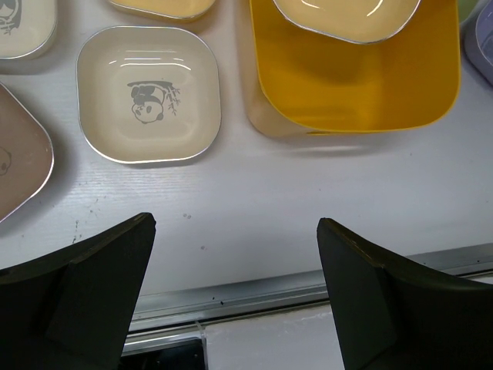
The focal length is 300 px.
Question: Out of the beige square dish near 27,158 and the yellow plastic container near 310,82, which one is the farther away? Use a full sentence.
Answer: Between the beige square dish near 27,158 and the yellow plastic container near 310,82, the greater distance from the camera belongs to the yellow plastic container.

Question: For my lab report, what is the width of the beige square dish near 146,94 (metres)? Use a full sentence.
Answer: The beige square dish near 146,94 is roughly 0.155 m across.

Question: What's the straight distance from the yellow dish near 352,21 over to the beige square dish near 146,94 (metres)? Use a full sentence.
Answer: The distance separating the yellow dish near 352,21 and the beige square dish near 146,94 is roughly 0.240 m.

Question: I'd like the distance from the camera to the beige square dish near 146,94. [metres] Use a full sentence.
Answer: The beige square dish near 146,94 lies at roughly 0.345 m from the camera.

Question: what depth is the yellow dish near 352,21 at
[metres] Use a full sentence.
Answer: From the viewpoint of this photo, the yellow dish near 352,21 is 0.322 m away.

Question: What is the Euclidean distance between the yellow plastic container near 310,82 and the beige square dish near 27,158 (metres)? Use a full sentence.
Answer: The segment joining the yellow plastic container near 310,82 and the beige square dish near 27,158 has a length of 0.337 m.

